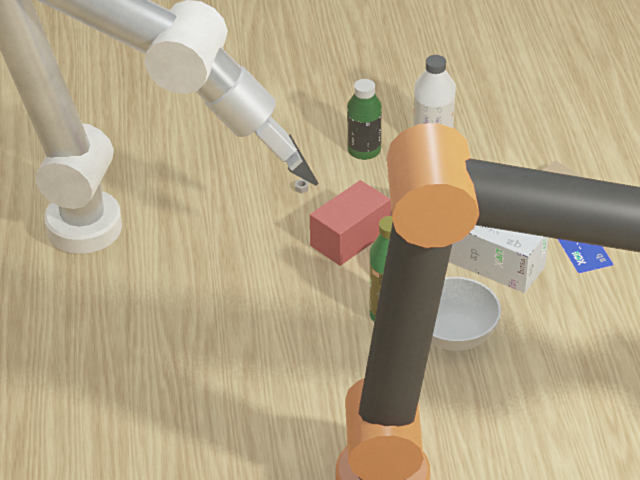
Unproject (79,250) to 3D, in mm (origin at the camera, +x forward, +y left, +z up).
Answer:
(2402, 339, -15)

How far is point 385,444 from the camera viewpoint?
197.4cm

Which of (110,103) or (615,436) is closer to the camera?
(615,436)

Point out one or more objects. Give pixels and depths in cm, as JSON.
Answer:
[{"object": "bottle", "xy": [434, 94], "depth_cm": 248.6}]

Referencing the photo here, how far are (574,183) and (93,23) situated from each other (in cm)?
69.8

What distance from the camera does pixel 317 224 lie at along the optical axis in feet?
7.783

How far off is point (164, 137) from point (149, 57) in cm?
47.4

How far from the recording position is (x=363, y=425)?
1.986 meters

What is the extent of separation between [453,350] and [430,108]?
42.8 cm

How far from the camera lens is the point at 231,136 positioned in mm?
2596

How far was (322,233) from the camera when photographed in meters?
2.375

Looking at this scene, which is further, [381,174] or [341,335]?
[381,174]

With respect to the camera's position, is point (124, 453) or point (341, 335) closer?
point (124, 453)

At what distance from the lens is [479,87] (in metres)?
2.675

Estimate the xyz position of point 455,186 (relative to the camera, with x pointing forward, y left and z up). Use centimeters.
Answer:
(170.6, -13.5, 5.3)

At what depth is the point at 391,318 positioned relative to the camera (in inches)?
73.32

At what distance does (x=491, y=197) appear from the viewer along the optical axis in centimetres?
174.0

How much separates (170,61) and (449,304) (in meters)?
0.510
